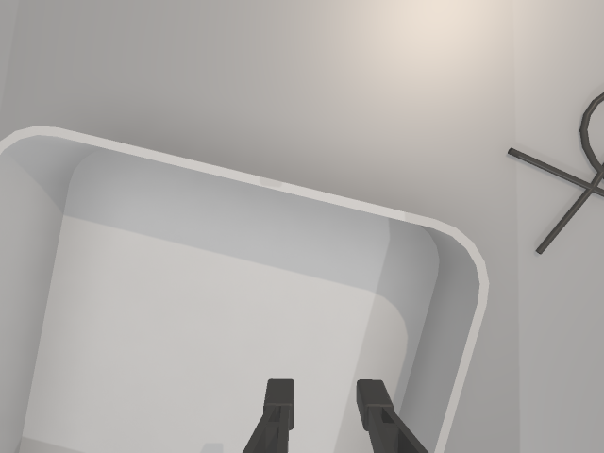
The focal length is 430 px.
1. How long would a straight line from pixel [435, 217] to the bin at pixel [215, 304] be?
14 centimeters
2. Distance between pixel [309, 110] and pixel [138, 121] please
10 centimeters
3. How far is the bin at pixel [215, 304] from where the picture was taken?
26 centimeters
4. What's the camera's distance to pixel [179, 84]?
25 centimeters
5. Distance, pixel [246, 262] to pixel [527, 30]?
21 centimeters
